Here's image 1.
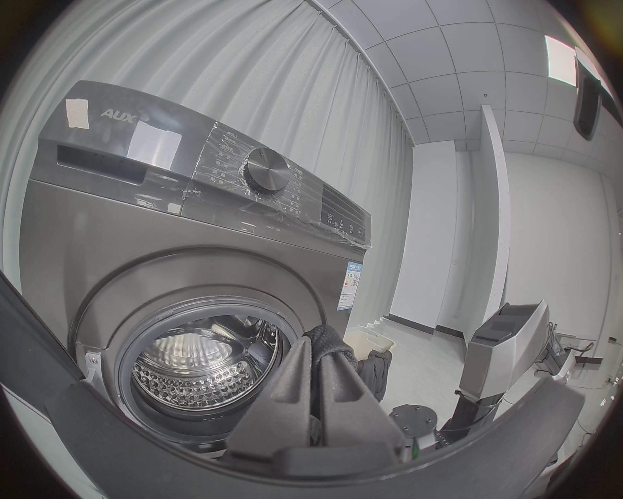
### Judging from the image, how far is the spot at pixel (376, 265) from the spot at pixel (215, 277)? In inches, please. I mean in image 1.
Around 68.5 inches

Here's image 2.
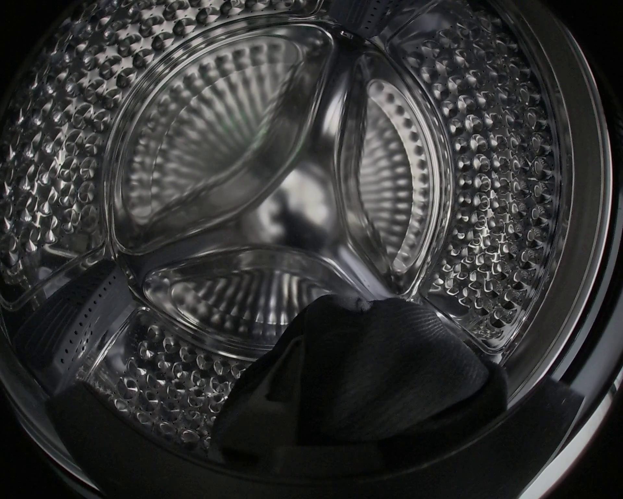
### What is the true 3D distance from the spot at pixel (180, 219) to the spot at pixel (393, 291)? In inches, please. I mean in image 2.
Around 12.7 inches

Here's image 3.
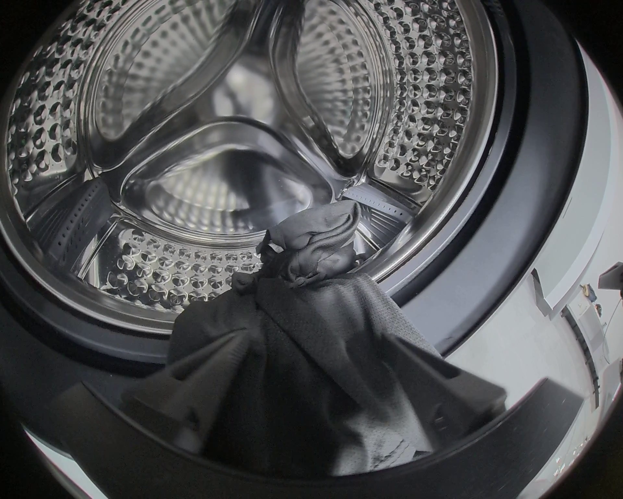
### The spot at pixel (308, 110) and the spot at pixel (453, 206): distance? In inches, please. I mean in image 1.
Around 92.0 inches

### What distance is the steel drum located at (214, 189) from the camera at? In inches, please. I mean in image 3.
Around 9.4 inches

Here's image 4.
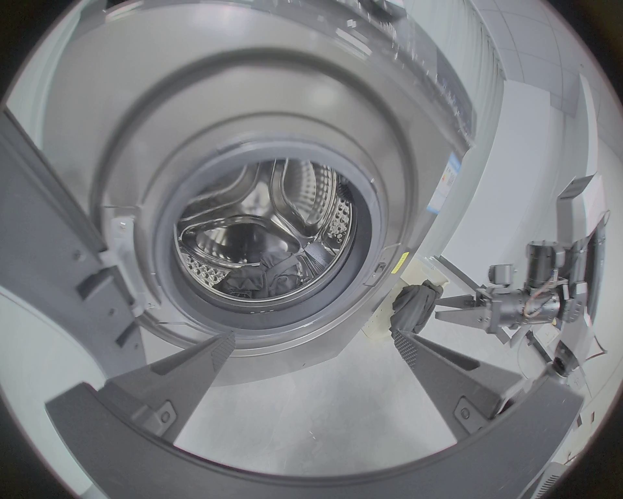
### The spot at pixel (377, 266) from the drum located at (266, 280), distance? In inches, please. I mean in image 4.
Around 11.2 inches

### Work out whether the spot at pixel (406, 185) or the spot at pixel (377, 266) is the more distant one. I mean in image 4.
The spot at pixel (377, 266)

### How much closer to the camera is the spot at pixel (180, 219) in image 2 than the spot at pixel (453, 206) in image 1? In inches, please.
69.3 inches

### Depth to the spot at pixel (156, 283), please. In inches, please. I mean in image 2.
Around 7.3 inches

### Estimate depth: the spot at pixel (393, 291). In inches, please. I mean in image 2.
Around 10.3 inches

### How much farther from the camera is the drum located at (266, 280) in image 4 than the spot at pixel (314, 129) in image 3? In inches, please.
8.1 inches

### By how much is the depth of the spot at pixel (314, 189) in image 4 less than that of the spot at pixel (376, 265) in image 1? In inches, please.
48.2 inches

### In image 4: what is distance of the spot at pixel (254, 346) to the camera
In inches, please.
Around 11.9 inches

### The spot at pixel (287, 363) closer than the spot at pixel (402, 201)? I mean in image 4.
No

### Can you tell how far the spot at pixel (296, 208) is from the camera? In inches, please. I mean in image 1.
Around 9.3 inches

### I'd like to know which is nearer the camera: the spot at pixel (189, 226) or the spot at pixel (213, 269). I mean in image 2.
The spot at pixel (189, 226)

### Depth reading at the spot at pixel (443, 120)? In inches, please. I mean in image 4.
Around 6.4 inches

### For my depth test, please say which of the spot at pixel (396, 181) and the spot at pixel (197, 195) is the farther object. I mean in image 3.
The spot at pixel (396, 181)

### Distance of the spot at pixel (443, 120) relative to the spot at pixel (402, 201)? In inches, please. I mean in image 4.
Around 5.6 inches

